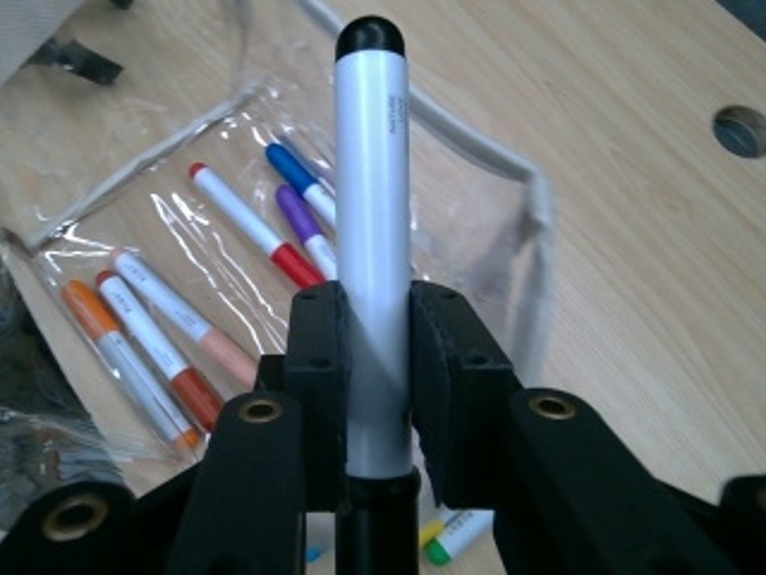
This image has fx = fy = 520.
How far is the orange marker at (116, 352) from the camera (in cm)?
33.7
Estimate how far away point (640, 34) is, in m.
0.432
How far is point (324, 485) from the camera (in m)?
0.078
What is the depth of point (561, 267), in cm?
36.3
